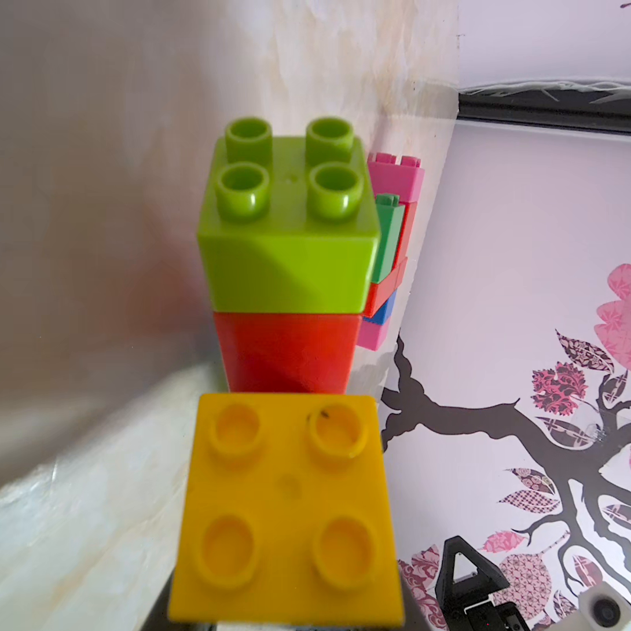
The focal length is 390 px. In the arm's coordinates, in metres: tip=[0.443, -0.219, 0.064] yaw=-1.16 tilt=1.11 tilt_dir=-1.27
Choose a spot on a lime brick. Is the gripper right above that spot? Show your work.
Lime brick: pixel (289, 257)
Going straight down, the gripper lands at: (128, 476)
Gap right in the picture ≈ 0.014 m
Gap up in the picture ≈ 0.066 m
Picture right, in the arm's axes = (cos(yaw), sin(yaw)) = (cos(-1.16), sin(-1.16)) = (0.399, -0.917)
Picture up, in the arm's axes = (-sin(yaw), cos(yaw)) = (0.917, 0.399)
Move = gap right × picture right + gap up × picture up = 0.014 × (0.399, -0.917) + 0.066 × (0.917, 0.399) = (0.066, 0.013) m
New position = tip + move = (0.443, -0.219) + (0.066, 0.013) = (0.509, -0.206) m
Length of the move = √(0.066² + 0.013²) = 0.067 m
Lined up (within 0.02 m)? 0.067 ≥ 0.02, so no
